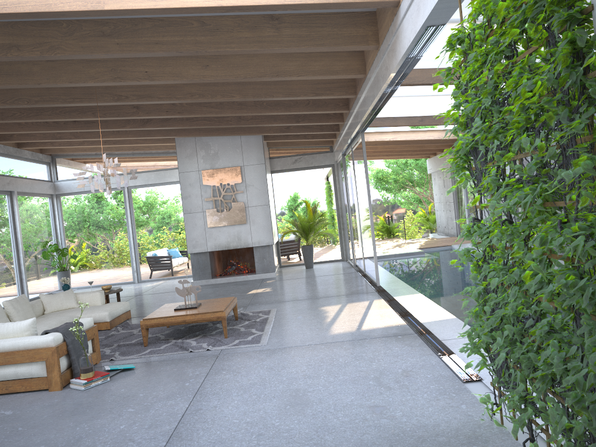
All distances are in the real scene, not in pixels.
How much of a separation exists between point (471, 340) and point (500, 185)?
3.56 ft

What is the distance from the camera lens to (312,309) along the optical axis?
25.0 feet

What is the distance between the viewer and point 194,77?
6.77 m

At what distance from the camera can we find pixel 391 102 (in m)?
11.0

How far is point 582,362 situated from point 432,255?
474 inches

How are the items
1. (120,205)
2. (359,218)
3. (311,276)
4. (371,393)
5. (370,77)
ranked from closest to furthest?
1. (371,393)
2. (370,77)
3. (359,218)
4. (311,276)
5. (120,205)

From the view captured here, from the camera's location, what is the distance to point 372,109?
7.06 meters

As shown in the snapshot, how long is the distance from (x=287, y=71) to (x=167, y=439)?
4.81 m

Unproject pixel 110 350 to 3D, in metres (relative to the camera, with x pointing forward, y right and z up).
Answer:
(6.34, -2.30, -1.55)

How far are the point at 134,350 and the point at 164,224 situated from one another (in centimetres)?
842

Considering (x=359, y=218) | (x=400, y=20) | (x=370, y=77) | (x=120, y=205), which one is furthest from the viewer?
(x=120, y=205)

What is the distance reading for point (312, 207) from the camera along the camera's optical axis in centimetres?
1425

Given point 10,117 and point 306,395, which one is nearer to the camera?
point 306,395

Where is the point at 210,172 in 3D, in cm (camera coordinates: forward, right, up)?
(1207, -205, 119)

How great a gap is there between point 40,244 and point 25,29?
28.9ft

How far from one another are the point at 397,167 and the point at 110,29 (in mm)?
17658

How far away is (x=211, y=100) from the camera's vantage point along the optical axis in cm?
802

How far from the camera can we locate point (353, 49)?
567 cm

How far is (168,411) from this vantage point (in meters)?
4.03

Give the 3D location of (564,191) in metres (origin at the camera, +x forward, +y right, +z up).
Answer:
(1.96, 1.01, 0.12)

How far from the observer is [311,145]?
13.7 m

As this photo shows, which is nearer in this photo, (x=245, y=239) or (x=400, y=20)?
(x=400, y=20)
